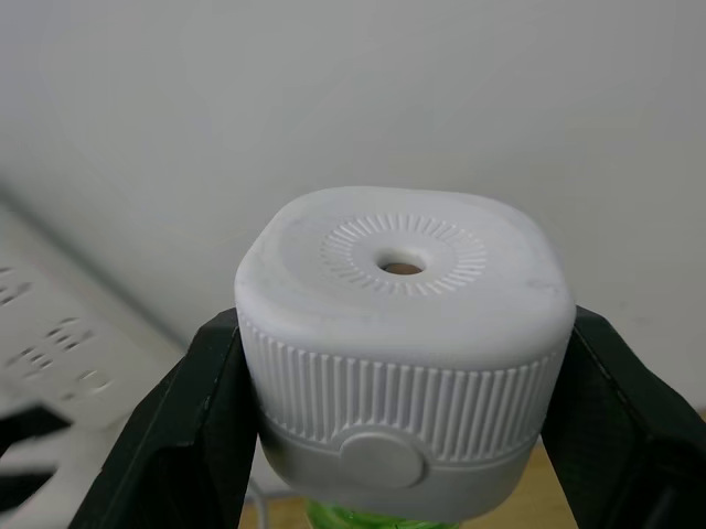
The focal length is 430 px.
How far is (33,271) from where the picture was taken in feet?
0.726

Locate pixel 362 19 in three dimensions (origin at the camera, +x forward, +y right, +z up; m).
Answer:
(0.170, 0.004, 0.099)

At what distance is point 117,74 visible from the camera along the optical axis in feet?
0.622

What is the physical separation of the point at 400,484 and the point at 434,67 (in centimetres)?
16.3

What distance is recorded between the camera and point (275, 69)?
0.609 ft

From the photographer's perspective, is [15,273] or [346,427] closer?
[346,427]

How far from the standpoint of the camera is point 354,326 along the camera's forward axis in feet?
0.198

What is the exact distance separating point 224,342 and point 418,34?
153 mm

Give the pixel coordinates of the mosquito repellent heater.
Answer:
(403, 348)

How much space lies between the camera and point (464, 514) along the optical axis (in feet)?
0.245

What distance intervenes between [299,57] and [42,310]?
192 mm

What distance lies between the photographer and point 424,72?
180mm

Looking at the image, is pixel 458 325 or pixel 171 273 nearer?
pixel 458 325

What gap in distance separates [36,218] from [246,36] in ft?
0.476

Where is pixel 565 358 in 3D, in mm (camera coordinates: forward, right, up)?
(75, 37, -16)

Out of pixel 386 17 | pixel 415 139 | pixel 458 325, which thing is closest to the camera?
pixel 458 325

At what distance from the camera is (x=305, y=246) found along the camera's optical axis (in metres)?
0.079

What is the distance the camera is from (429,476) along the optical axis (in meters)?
0.069
